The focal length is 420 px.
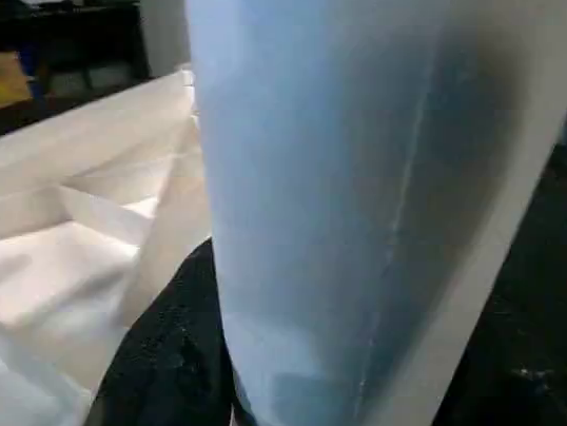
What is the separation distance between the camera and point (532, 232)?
0.270 metres

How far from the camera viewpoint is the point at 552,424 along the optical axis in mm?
58

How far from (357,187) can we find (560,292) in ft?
0.757

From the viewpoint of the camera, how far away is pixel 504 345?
0.223ft

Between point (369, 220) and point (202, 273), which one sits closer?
point (369, 220)

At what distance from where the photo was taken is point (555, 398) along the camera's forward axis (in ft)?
0.193

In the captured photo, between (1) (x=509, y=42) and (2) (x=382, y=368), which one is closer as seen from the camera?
(1) (x=509, y=42)

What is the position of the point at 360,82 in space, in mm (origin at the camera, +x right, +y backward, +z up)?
(7, -39, 12)

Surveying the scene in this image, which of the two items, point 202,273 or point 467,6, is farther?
point 202,273

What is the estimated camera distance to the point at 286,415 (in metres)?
0.068

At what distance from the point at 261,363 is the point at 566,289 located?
223 millimetres

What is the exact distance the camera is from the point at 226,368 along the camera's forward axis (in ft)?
0.244

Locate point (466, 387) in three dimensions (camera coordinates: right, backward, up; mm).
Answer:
(32, -71, -31)

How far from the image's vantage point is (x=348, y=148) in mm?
42

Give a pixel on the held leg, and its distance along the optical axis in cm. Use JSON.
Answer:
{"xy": [376, 191], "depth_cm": 4.4}

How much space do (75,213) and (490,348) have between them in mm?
235

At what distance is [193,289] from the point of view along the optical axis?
0.078 metres
